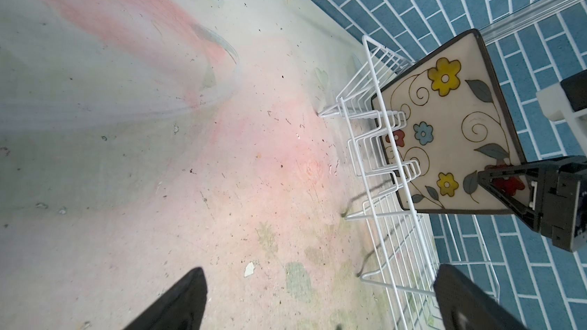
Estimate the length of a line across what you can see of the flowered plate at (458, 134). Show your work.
Physical span: about 16.6 cm
Opposite edges: (397, 150), (509, 115)
Span in the image = sqrt((509 - 397)^2 + (150 - 115)^2) = 117 px
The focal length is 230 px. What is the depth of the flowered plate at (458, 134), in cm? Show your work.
Distance from the camera = focal length * physical span / span in the image = 230 * 16.6 / 117 = 32.6 cm
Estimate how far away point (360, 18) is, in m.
0.540
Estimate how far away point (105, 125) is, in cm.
17.0
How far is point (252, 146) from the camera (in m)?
0.260
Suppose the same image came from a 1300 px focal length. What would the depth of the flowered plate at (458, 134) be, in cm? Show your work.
Distance from the camera = focal length * physical span / span in the image = 1300 * 16.6 / 117 = 184.4 cm
